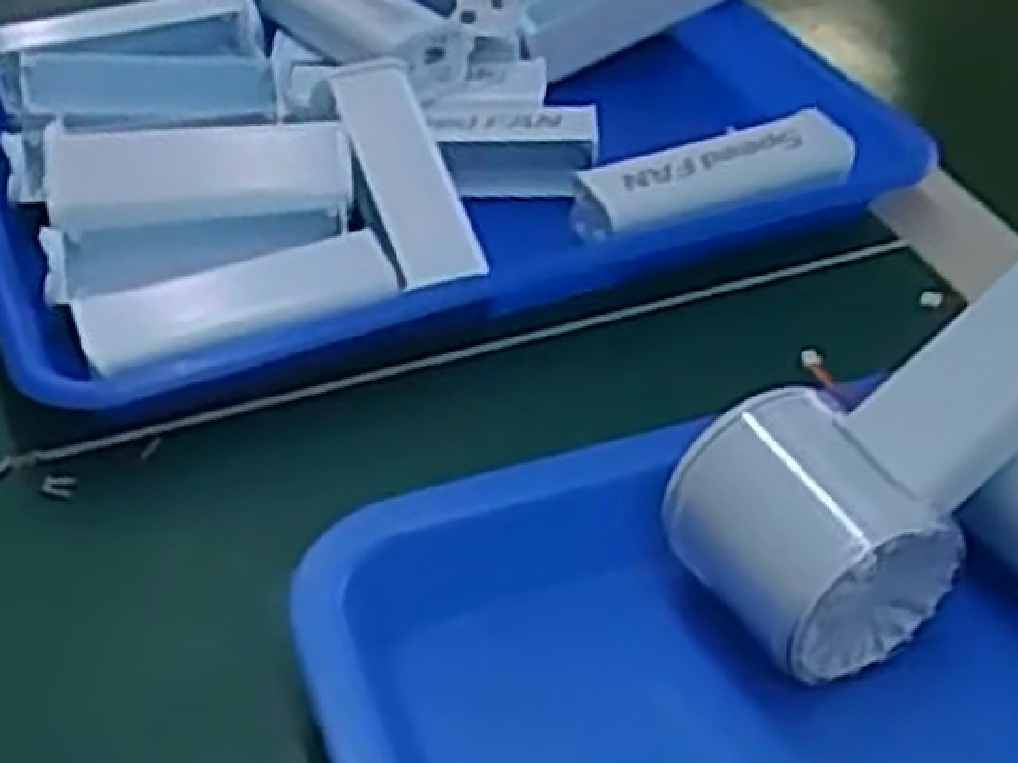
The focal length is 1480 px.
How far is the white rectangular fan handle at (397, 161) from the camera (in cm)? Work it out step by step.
Edge pixels: (350, 65), (445, 283)
True size: about 8.5 cm
Size in the image = sqrt((445 - 350)^2 + (283 - 65)^2) = 238 px
Depth = focal length * true size / size in the image = 1480 * 8.5 / 238 = 52.9 cm
